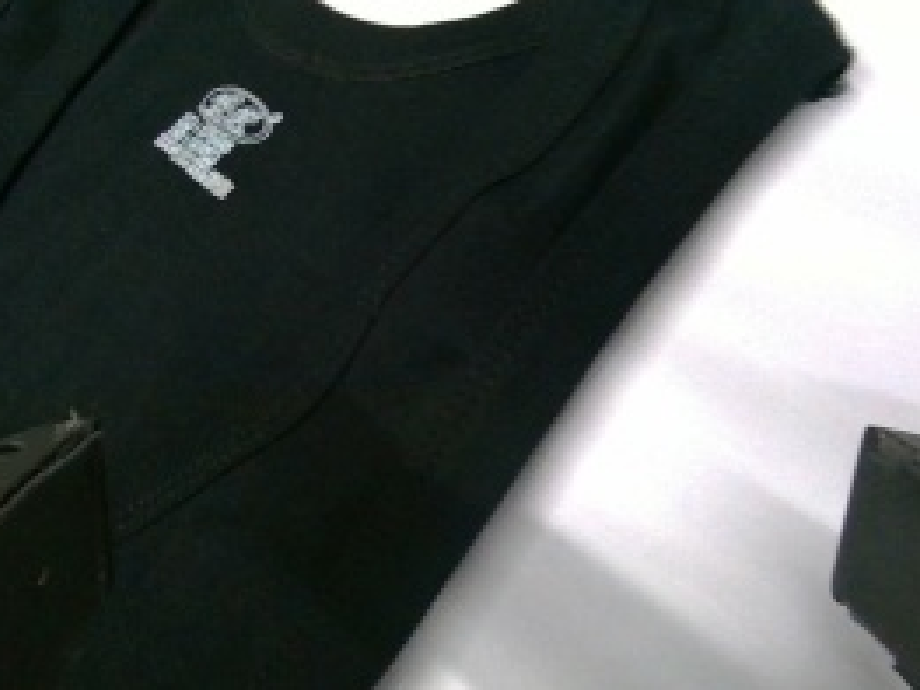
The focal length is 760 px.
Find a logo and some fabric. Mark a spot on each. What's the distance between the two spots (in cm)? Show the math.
Logo: pixel (232, 120), depth ~ 16.8 cm
Fabric: pixel (253, 225), depth ~ 15.5 cm
Offset across the image ~ 2.7 cm
Depth offset = 16.8 - 15.5 = 1.3 cm
Straight-line distance = sqrt(offset across the image**2 + depth offset**2) = sqrt(2.7**2 + 1.3**2) = 3.0 cm
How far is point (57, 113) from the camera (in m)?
0.19
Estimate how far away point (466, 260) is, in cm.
13.5
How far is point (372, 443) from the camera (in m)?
0.13
